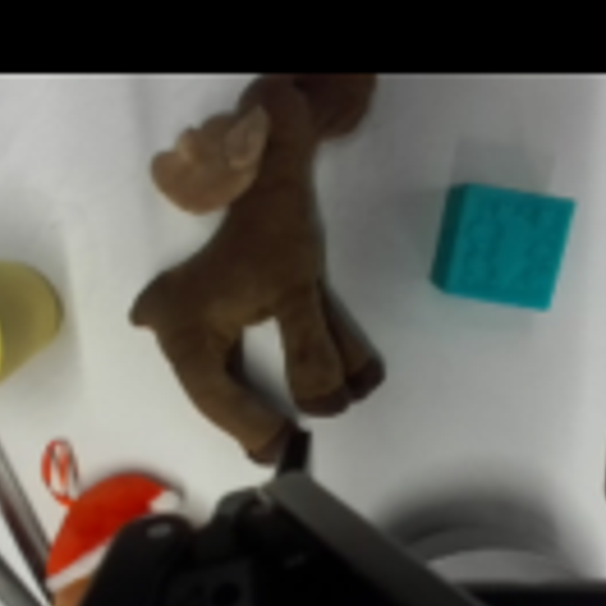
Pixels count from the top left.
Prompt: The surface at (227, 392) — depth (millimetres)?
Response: roughly 295 mm

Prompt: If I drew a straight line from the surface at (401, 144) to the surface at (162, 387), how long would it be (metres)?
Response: roughly 0.200 m

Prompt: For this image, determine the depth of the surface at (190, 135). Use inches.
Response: roughly 11.1 in

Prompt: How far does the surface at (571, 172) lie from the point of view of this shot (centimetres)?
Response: roughly 31.1 cm

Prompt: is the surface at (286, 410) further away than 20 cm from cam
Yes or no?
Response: yes

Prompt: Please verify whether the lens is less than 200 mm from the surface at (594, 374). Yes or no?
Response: no

